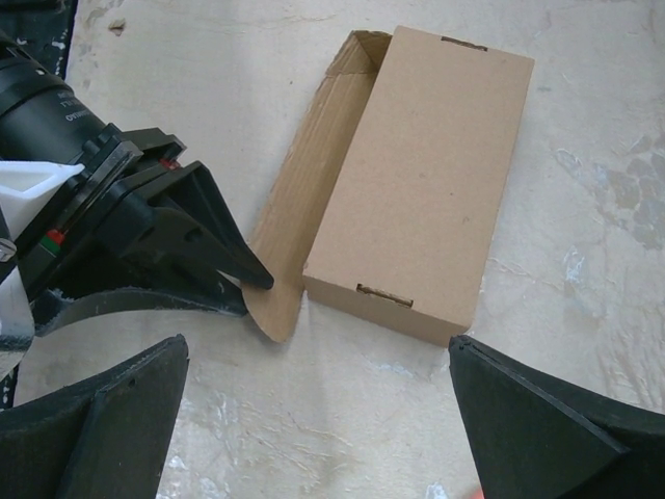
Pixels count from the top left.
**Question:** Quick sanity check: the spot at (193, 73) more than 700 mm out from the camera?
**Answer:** nope

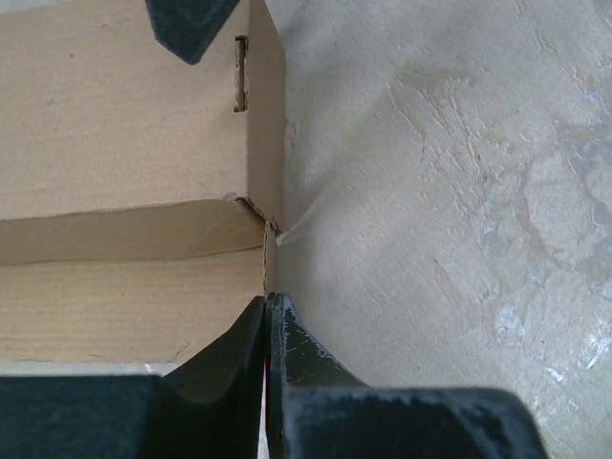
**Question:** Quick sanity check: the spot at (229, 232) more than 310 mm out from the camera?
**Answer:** nope

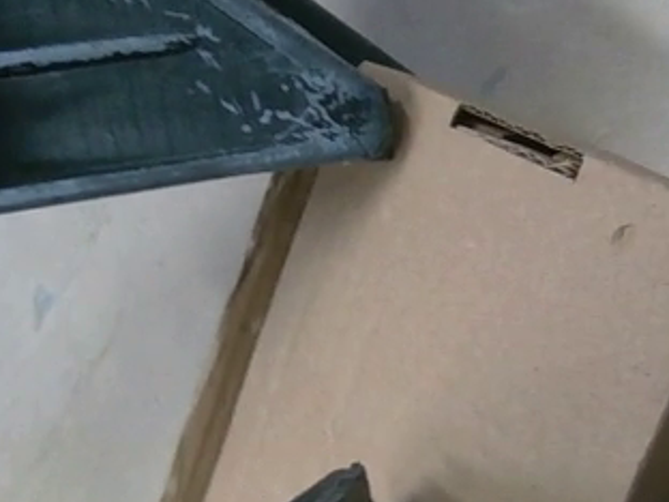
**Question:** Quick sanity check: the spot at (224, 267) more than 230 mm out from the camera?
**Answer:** yep

